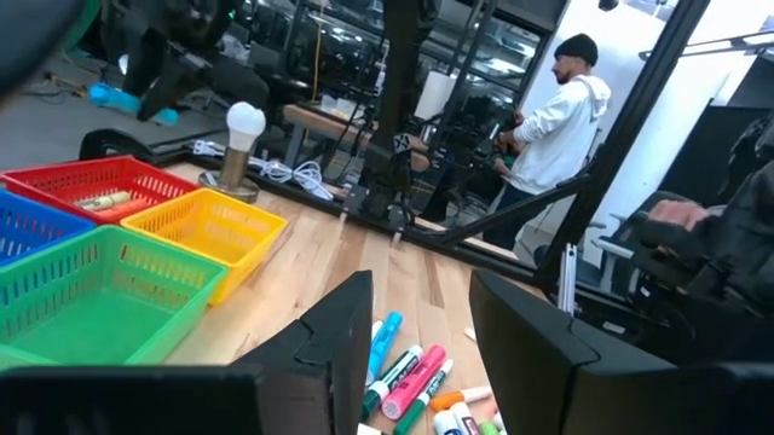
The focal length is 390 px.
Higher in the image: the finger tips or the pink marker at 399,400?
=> the finger tips
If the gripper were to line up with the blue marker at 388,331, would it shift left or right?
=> left
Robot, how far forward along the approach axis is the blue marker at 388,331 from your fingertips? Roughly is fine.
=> 0.26 m
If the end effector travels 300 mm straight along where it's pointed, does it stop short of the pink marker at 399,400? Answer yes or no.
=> no
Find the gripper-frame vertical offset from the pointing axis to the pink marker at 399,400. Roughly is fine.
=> 0.21 m down
